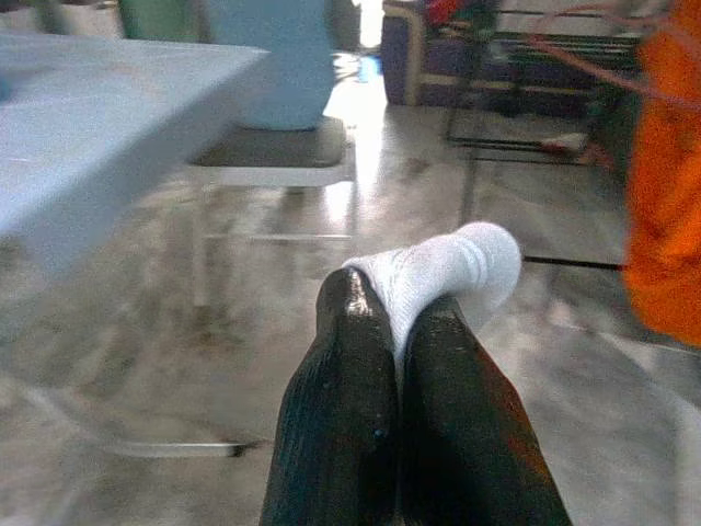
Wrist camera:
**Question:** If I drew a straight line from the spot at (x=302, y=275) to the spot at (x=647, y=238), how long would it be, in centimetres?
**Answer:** 79.2

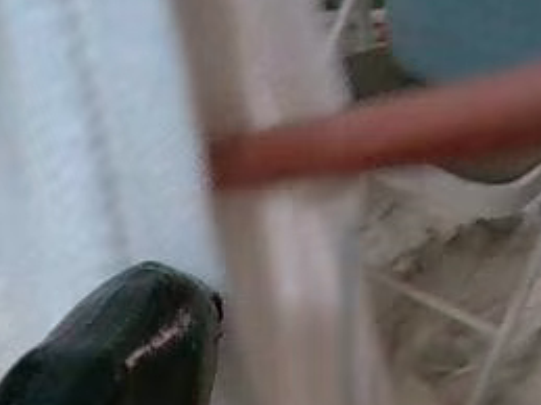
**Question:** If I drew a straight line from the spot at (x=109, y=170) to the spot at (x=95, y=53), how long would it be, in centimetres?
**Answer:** 1.3

